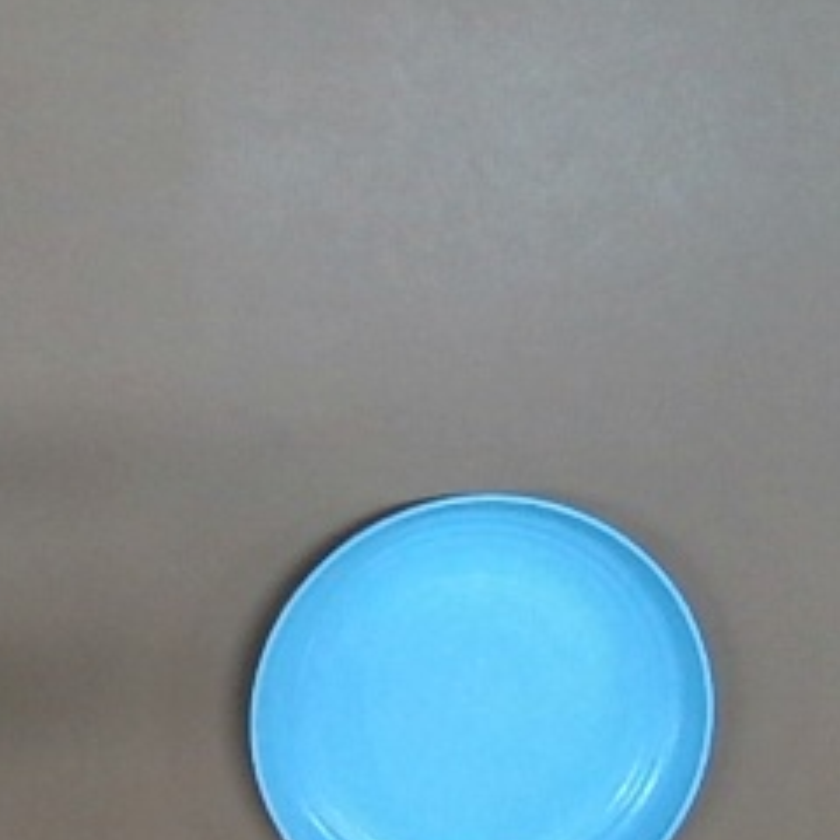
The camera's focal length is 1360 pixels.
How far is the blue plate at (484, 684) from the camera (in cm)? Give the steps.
Physical size ≈ 19.6 cm
Edges: (253, 715), (712, 715)
Apparent size = 712 - 253 = 459 px
Depth = focal length * physical size / apparent size = 1360 * 19.6 / 459 = 58.1 cm
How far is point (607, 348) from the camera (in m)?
0.574
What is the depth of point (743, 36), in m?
0.555
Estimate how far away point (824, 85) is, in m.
0.559
